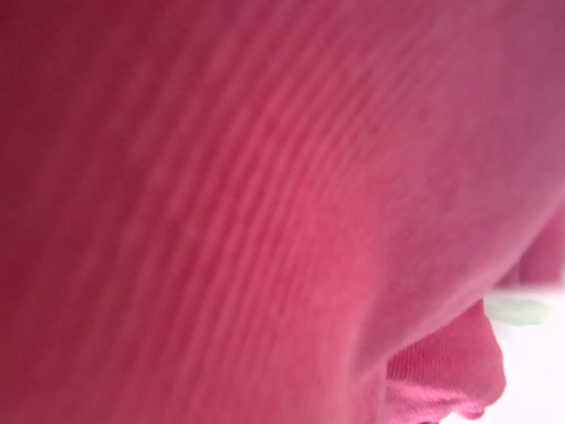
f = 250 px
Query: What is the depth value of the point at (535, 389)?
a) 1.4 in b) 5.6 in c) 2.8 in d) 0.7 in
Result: b
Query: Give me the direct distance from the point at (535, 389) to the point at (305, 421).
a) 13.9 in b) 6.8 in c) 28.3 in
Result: b
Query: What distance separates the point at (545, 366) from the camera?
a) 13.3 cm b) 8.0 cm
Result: a
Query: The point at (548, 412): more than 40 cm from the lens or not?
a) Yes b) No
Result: b
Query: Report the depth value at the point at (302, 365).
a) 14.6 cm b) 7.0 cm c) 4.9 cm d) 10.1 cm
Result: b
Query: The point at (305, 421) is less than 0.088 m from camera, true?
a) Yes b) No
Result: a
